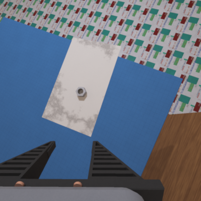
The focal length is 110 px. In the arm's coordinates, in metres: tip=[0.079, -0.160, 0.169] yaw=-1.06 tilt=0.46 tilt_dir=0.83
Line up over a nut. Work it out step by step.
Nut: at (78, 90)
Going straight down, the gripper lands at: (104, 126)
Offset right in the picture ≈ -0.089 m
Offset up in the picture ≈ 0.126 m
Picture right, in the arm's axes = (cos(yaw), sin(yaw)) = (cos(-1.06), sin(-1.06)) = (0.489, -0.872)
Picture up, in the arm's axes = (-sin(yaw), cos(yaw)) = (0.872, 0.489)
Move = offset right * picture right + offset up * picture up = -0.089 * (0.489, -0.872) + 0.126 * (0.872, 0.489) = (0.066, 0.139) m
Goal = tip + move = (0.079, -0.160) + (0.066, 0.139) = (0.145, -0.021) m
Distance to move = sqrt(0.066^2 + 0.139^2) = 0.154 m
Lined up to begin with (within 0.02 m)? 0.154 >= 0.02, so no
